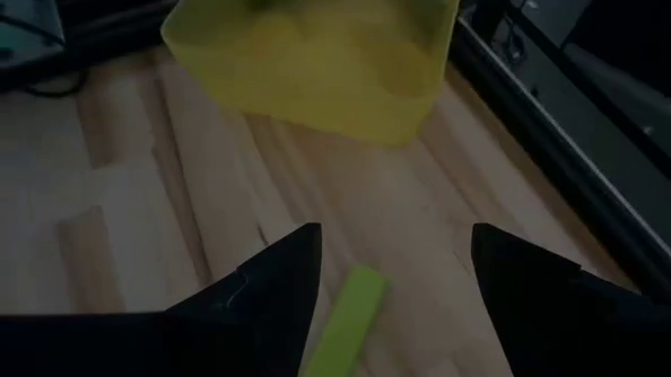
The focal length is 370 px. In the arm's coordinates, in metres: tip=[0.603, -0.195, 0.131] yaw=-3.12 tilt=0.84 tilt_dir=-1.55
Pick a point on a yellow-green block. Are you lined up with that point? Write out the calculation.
Yellow-green block: at (351, 308)
Where the gripper would land if lowered vertically: (382, 301)
Offset right in the picture ≈ -0.018 m
Offset up in the picture ≈ -0.005 m
Picture right, in the arm's axes = (cos(yaw), sin(yaw)) = (cos(-3.12), sin(-3.12)) = (-1.000, -0.022)
Picture up, in the arm's axes = (-sin(yaw), cos(yaw)) = (0.022, -1.000)
Move = offset right · picture right + offset up · picture up = -0.018 · (-1.000, -0.022) + (-0.005) · (0.022, -1.000) = (0.018, 0.005) m
Target = tip + move = (0.603, -0.195) + (0.018, 0.005) = (0.621, -0.190) m
Distance to move = √(0.018² + 0.005²) = 0.019 m
Lined up (within 0.02 m)? 0.019 < 0.02, so yes
